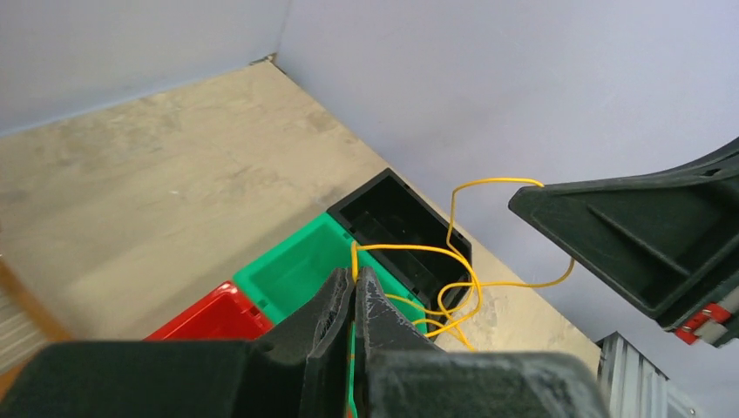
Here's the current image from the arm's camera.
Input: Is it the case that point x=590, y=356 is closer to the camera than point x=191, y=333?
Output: nope
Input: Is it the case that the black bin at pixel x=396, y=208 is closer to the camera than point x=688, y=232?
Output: nope
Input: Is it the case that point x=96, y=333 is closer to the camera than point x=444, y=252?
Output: yep
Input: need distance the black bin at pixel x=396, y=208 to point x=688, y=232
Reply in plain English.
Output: A straight line from the black bin at pixel x=396, y=208 to point x=688, y=232 would be 13.4 in long.
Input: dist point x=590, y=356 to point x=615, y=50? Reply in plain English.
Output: The distance separating point x=590, y=356 and point x=615, y=50 is roughly 16.4 in.
